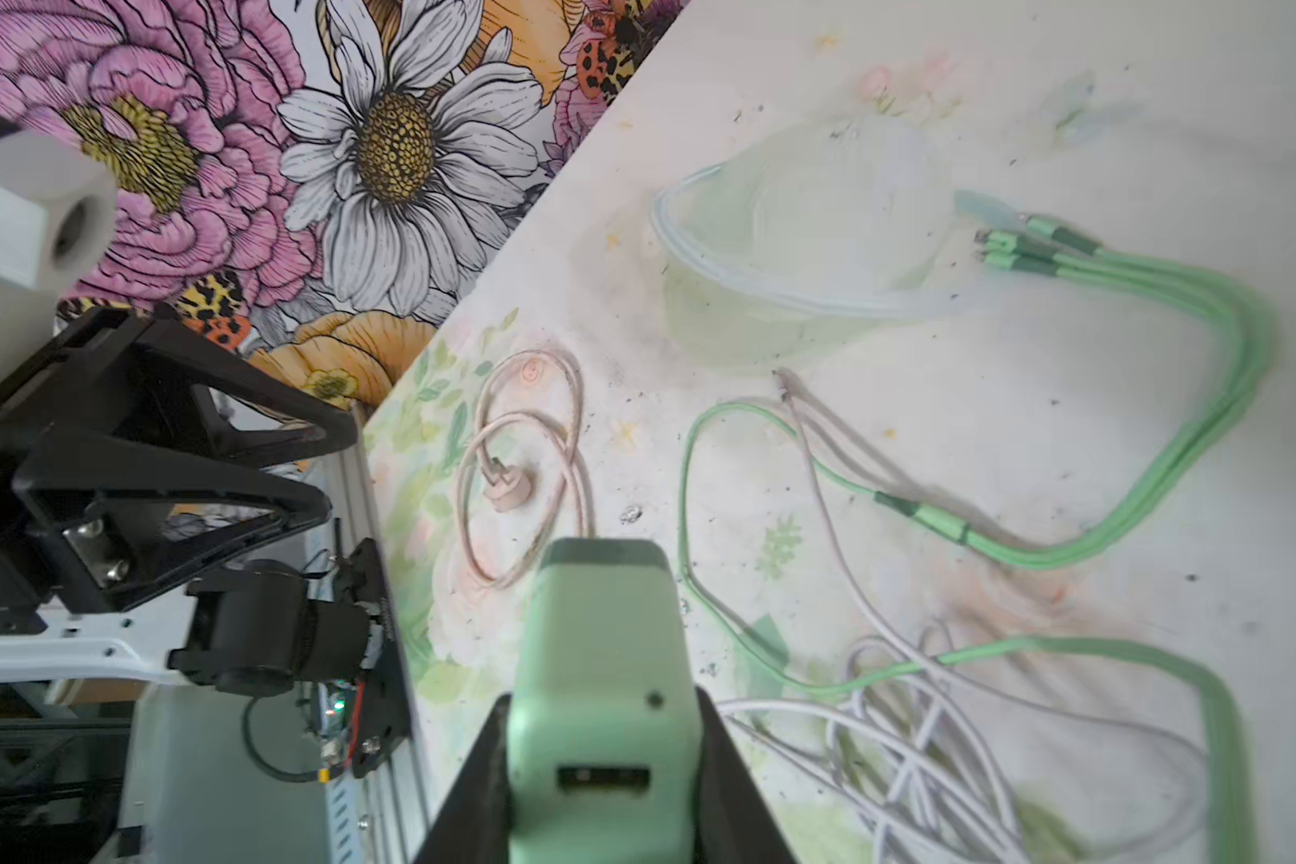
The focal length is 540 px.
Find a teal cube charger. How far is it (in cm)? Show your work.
Pixel: (603, 730)
Opposite edges: (511, 701), (697, 701)
Apparent span = 697 - 511 = 186 px
Real span ≈ 2.5 cm
Distance = focal length * real span / apparent span = 540 * 2.5 / 186 = 7.3 cm
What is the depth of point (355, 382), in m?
0.69
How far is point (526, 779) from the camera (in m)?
0.07
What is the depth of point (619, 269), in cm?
47.4
